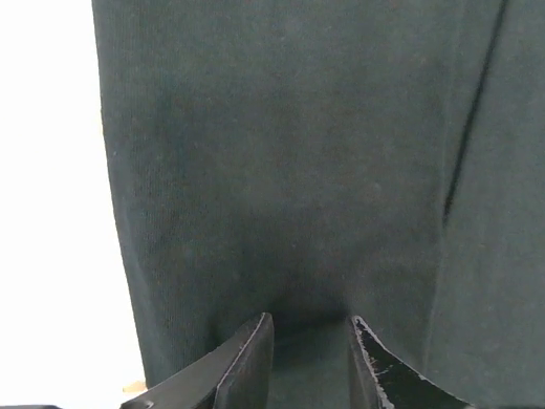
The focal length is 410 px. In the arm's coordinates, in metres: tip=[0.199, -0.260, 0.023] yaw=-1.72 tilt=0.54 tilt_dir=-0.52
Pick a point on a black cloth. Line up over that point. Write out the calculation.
Black cloth: at (432, 170)
Where the gripper would land: (303, 308)
Offset right in the image ~ 0.050 m
Offset up in the image ~ 0.051 m
Image right, in the arm's axes = (cos(yaw), sin(yaw)) = (cos(-1.72), sin(-1.72)) = (-0.149, -0.989)
Image up, in the arm's axes = (-sin(yaw), cos(yaw)) = (0.989, -0.149)
Move = offset right * image right + offset up * image up = 0.050 * (-0.149, -0.989) + 0.051 * (0.989, -0.149) = (0.043, -0.057) m
New position = tip + move = (0.199, -0.260) + (0.043, -0.057) = (0.242, -0.317) m
Length of the move = sqrt(0.043**2 + (-0.057)**2) = 0.071 m
Lined up before the move (within 0.02 m)? 0.071 >= 0.02, so no
